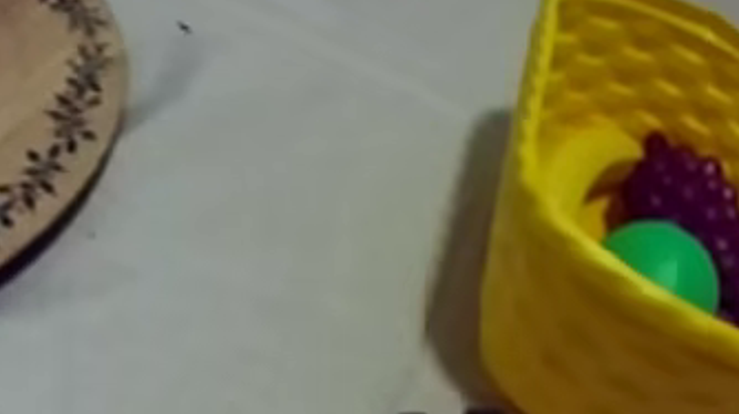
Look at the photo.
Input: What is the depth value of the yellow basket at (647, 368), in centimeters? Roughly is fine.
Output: 27 centimeters
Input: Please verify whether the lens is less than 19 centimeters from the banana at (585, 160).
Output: Nope
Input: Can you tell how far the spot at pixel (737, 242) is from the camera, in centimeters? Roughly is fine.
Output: 38 centimeters
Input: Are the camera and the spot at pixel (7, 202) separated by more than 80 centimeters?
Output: Nope
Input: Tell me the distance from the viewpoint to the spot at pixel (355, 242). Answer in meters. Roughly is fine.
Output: 0.37 meters
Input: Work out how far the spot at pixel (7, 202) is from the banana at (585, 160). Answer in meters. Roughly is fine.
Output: 0.27 meters
